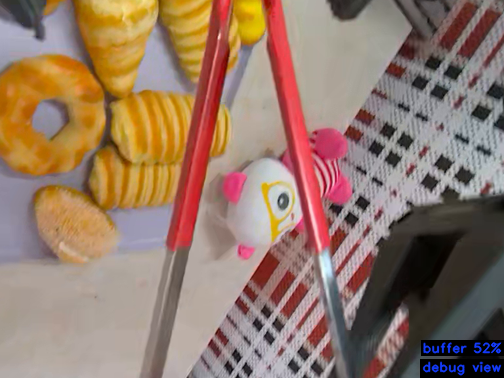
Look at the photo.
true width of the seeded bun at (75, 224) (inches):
2.4
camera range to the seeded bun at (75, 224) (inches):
16.9
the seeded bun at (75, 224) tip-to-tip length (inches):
3.5
